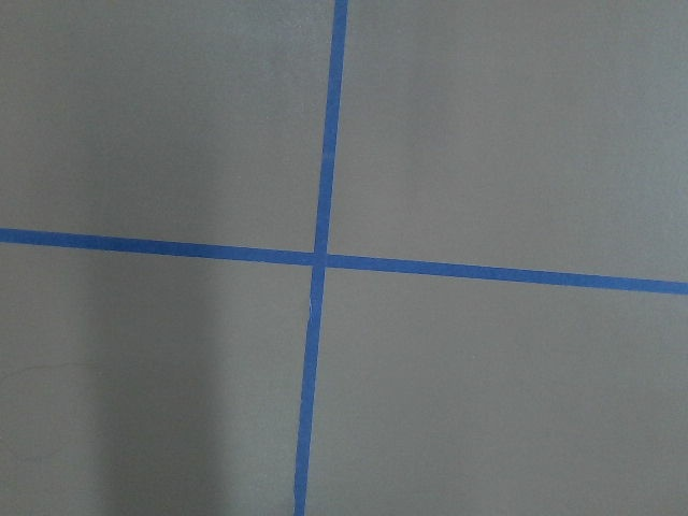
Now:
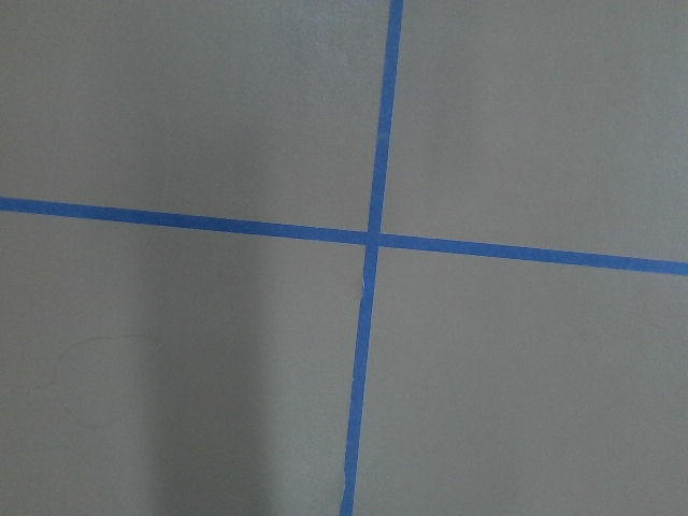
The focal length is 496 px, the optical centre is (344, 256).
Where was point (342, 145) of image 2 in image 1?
[286, 165]
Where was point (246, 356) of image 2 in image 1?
[192, 381]
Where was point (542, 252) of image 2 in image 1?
[488, 270]
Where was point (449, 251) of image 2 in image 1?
[396, 270]
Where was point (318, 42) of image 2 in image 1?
[260, 60]
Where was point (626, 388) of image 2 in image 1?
[570, 401]
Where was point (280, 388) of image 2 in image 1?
[227, 412]
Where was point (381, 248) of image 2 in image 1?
[327, 269]
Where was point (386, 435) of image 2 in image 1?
[336, 456]
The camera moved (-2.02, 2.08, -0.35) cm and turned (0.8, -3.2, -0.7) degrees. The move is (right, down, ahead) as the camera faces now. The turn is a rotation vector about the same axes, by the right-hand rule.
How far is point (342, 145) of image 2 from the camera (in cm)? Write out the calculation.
In image 1: (286, 165)
Lens distortion: small
Corrected for the turn = (286, 165) rotated by (-0.8, 3.2, 0.7) degrees = (315, 172)
Shift in x = 315 - 342 = -27 px
Pixels from centre = 315 - 344 = -29 px
Depth = (focal length * move right - pixels from centre * move ahead) / shift = (496 * (-2.02) - (-29) * (-0.35)) / (-27) = (-1001.92 - 10.15) / (-27) = -1012.07 / (-27) = 37.5 cm
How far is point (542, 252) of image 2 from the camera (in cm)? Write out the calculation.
In image 1: (488, 270)
Lens distortion: small
Corrected for the turn = (488, 270) rotated by (-0.8, 3.2, 0.7) degrees = (518, 279)
Shift in y = 279 - 252 = 27 px
Pixels from centre = 279 - 256 = 23 px
Depth = (focal length * move down - pixels from centre * move ahead) / shift = (496 * 2.08 - 23 * (-0.35)) / 27 = (1031.68 - (-8.05)) / 27 = 1039.73 / 27 = 38.5 cm
